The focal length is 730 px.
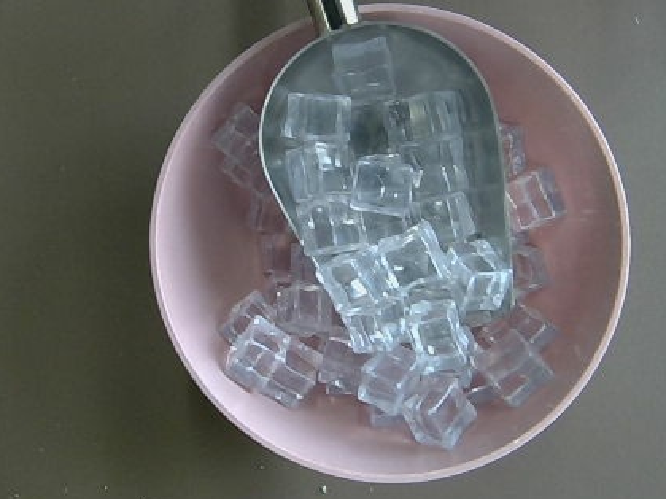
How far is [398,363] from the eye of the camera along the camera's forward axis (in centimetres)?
32.5

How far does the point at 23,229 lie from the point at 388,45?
232mm

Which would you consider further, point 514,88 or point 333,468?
point 514,88

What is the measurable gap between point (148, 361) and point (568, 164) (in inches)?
9.43

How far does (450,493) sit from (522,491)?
0.124 ft

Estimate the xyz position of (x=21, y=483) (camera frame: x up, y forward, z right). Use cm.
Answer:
(-13.1, 40.0, -17.4)

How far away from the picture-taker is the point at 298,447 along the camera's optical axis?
0.314 metres

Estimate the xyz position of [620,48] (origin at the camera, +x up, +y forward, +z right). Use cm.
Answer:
(10.9, 41.1, 15.6)

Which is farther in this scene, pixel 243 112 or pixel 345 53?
pixel 243 112

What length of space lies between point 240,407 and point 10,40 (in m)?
0.253

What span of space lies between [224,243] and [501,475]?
194mm

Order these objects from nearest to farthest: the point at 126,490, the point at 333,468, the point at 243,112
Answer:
the point at 333,468 < the point at 243,112 < the point at 126,490

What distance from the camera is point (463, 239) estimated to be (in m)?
0.320

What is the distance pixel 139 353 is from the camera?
403 millimetres

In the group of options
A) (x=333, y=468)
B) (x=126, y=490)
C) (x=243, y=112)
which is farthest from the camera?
(x=126, y=490)

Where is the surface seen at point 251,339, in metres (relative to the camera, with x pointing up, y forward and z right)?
(-0.041, 0.338, -0.037)

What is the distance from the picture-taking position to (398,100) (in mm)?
317

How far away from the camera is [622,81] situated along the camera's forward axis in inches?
16.17

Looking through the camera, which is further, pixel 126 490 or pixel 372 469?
pixel 126 490

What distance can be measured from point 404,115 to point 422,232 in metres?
0.052

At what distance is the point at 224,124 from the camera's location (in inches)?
13.16

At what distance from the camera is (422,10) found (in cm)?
31.1

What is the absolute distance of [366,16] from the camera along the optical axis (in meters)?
0.309
